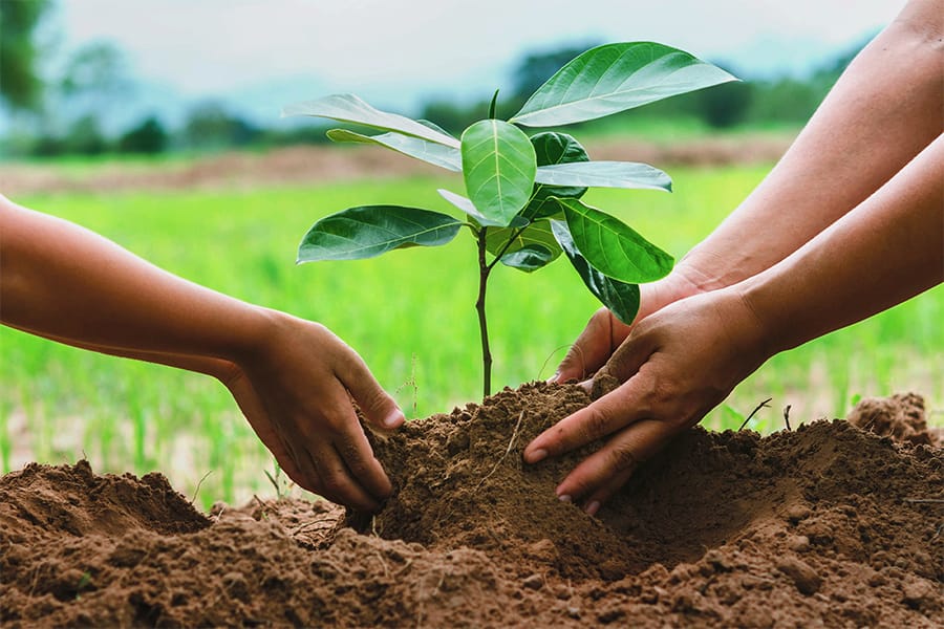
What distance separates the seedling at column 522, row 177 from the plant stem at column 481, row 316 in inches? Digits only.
5.6

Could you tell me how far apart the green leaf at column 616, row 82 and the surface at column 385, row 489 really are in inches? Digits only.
12.3

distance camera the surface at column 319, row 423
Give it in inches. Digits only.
37.4

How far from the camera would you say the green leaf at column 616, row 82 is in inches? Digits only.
38.0

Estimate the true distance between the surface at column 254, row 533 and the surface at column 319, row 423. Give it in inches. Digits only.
4.9

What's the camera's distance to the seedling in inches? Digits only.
34.9

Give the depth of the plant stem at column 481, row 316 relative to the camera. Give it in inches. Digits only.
39.4

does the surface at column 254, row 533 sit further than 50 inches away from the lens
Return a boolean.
False

